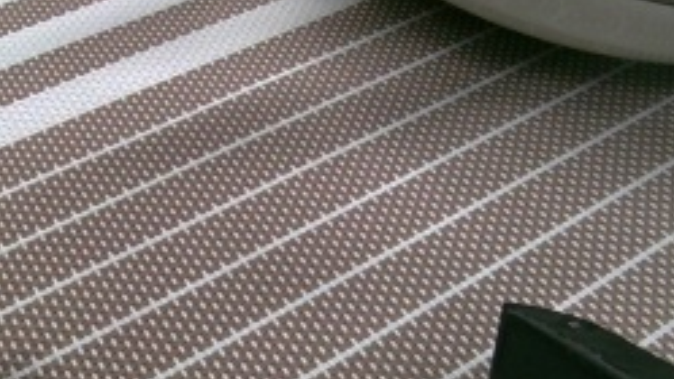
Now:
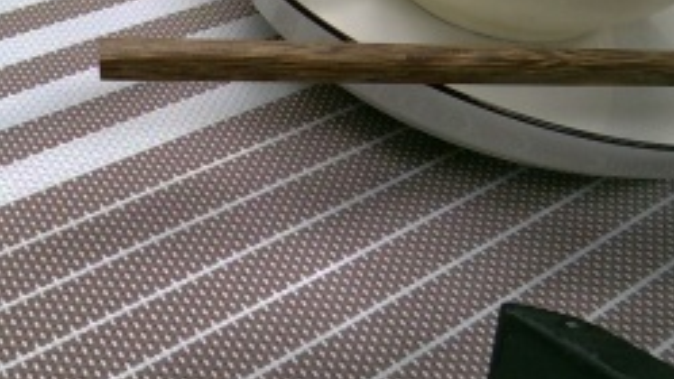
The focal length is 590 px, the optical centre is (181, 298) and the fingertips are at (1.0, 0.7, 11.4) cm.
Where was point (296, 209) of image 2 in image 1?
[358, 123]
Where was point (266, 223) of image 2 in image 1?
[326, 138]
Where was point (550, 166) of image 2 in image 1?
[655, 55]
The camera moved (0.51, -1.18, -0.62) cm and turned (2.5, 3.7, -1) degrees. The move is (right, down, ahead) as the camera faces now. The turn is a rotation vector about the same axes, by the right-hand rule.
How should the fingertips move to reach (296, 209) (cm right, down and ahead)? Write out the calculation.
Match in image 1: (358, 123)
Lens distortion: small
Corrected for the turn = (358, 123) rotated by (-2.5, -3.7, 1) degrees = (318, 156)
Disparity in y = 156 − 209 = -53 px
Pixels from centre = 156 − 298 = -142 px
Depth = (focal length × move down − pixels from centre × move ahead) ÷ disparity = (590 × (-1.18) − (-142) × (-0.62)) ÷ (-53) = (-696.2 − 88.04) ÷ (-53) = -784.24 ÷ (-53) = 14.8 cm
Right of the camera = (x − centre x) × depth ÷ focal length = (296 − 181) × 14.8 ÷ 590 = 2.9 cm
Down from the camera = (y − centre y) × depth ÷ focal length = (209 − 298) × 14.8 ÷ 590 = -2.2 cm
From the fingertips = (right, down, depth) − fingertips = (2.9, -2.2, 14.8) − (1.0, 0.7, 11.4) = (1.9, -2.9, 3.4) cm
Would the fingertips close on that exact spot? no
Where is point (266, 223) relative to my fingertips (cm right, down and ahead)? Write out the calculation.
Match in image 1: (326, 138)
Lens distortion: small
Corrected for the turn = (326, 138) rotated by (-2.5, -3.7, 1) degrees = (287, 169)
Disparity in y = 169 − 223 = -54 px
Pixels from centre = 169 − 298 = -129 px
Depth = (focal length × move down − pixels from centre × move ahead) ÷ disparity = (590 × (-1.18) − (-129) × (-0.62)) ÷ (-54) = (-696.2 − 79.98) ÷ (-54) = -776.18 ÷ (-54) = 14.4 cm
Right of the camera = (x − centre x) × depth ÷ focal length = (266 − 181) × 14.4 ÷ 590 = 2.1 cm
Down from the camera = (y − centre y) × depth ÷ focal length = (223 − 298) × 14.4 ÷ 590 = -1.8 cm
From the fingertips = (right, down, depth) − fingertips = (2.1, -1.8, 14.4) − (1.0, 0.7, 11.4) = (1.1, -2.5, 3.0) cm
Would the fingertips close on that exact spot? no
